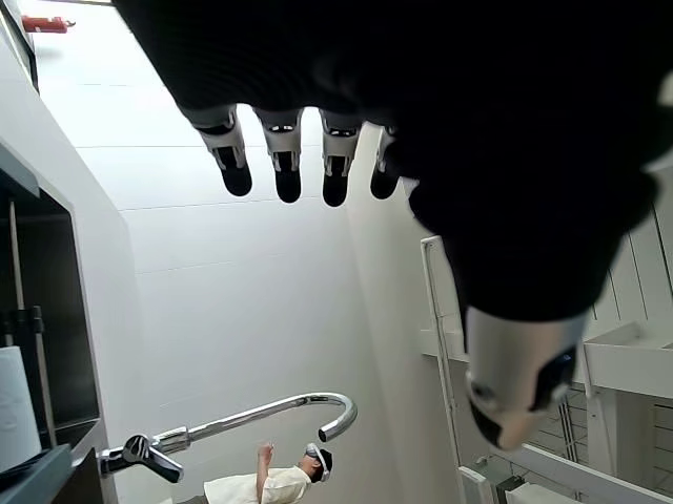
direct distance the surface at (484, 340)–the surface at (42, 255): 0.669m.
more distant of the surface at (484, 340) / the surface at (42, 255): The surface at (42, 255).
dist the surface at (507, 336) to the surface at (503, 324): 0.003m.
point-to-point distance the surface at (217, 238)–the surface at (80, 363): 2.447m.
sensor-to-surface at (503, 324) distance: 0.070m.
front-most of the surface at (80, 363), the surface at (217, 238): The surface at (80, 363).
the surface at (507, 336) camera depth: 0.071m.
camera depth of the surface at (181, 206): 2.762m.
